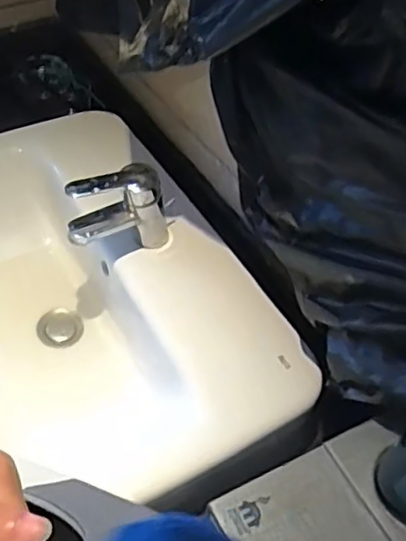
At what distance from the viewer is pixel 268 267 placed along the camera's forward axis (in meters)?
0.818

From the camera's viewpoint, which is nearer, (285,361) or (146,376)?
(285,361)

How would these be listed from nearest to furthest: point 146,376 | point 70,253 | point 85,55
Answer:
point 146,376 → point 70,253 → point 85,55

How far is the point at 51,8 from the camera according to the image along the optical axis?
1039 mm

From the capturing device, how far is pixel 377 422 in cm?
60.5

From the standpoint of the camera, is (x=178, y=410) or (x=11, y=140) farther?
(x=11, y=140)

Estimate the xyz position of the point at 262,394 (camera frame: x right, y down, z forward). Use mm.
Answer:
(60, 129, 676)

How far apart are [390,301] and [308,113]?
6.67 inches

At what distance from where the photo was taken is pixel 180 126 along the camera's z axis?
2.913 feet

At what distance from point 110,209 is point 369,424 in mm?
344

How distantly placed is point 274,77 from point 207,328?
0.305 m

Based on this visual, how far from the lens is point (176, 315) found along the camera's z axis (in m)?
0.732

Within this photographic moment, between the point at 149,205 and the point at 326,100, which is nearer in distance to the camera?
the point at 326,100

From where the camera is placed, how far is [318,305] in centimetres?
61.6

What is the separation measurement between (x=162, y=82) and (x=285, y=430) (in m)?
0.573

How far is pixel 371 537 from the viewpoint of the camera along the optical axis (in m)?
0.547

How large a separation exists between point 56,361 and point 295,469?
353mm

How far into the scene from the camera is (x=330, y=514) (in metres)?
0.552

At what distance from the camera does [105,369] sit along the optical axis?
77.2 centimetres

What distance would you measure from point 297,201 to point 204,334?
8.04 inches

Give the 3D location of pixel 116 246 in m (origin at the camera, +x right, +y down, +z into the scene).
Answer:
(-0.122, -0.035, 0.840)

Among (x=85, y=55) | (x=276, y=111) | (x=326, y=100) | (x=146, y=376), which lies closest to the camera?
(x=326, y=100)

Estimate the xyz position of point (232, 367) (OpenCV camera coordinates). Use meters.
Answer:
(0.029, 0.105, 0.700)
